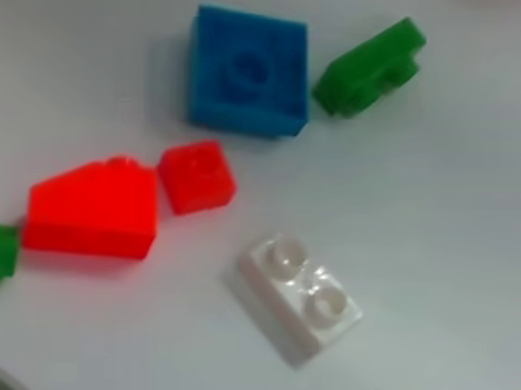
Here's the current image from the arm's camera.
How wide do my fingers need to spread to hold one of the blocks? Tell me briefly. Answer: For one of the blocks, the width is 3.3 cm.
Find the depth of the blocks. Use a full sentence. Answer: Along the camera's viewing axis, the blocks are 27.7 cm out.
